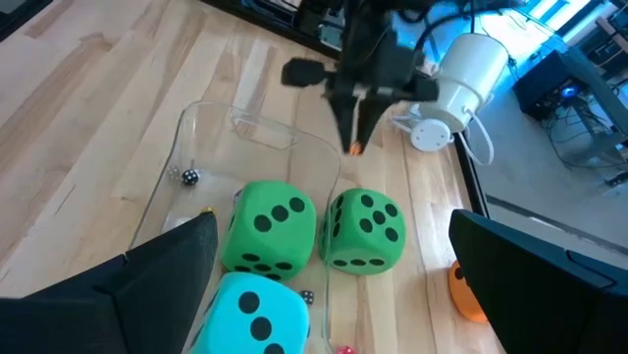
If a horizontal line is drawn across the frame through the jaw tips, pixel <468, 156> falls above it.
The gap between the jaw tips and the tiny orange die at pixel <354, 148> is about 29.4 cm.
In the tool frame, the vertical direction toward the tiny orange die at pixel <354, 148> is down.
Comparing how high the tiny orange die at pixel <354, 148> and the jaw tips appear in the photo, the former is higher.
